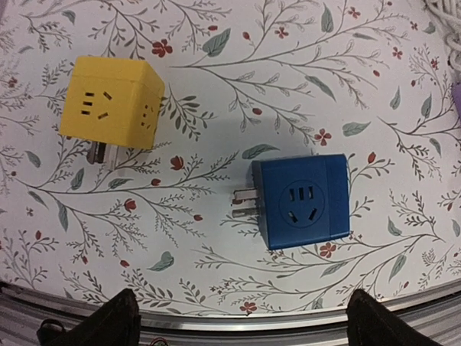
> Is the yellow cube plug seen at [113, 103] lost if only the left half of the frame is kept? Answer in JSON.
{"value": "no"}
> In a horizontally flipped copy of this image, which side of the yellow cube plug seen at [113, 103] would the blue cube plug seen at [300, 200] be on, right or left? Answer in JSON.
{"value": "left"}
